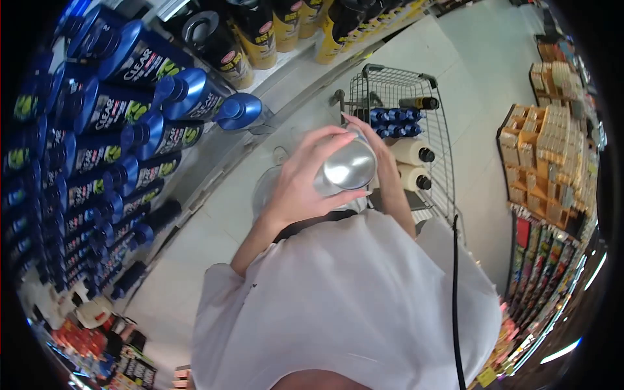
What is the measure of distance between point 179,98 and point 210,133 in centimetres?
25.7

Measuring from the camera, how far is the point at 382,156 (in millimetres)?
440

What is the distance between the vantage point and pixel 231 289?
306mm

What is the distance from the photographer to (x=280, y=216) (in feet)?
0.914

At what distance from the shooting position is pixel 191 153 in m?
0.465

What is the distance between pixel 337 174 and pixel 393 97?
0.924m

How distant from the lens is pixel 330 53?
1.283ft

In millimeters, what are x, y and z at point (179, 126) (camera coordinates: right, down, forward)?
(-226, -124, 280)

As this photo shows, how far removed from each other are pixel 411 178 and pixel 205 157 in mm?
753

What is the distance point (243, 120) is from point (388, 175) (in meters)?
0.336

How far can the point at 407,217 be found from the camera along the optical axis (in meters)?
0.416

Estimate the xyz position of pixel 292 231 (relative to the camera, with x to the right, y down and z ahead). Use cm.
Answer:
(-3.0, 6.6, 38.2)

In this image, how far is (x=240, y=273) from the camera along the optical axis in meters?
0.346

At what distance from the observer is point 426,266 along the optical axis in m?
0.221

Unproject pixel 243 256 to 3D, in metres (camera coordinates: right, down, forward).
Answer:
(-0.122, 0.112, 0.349)

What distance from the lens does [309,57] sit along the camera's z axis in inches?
17.98
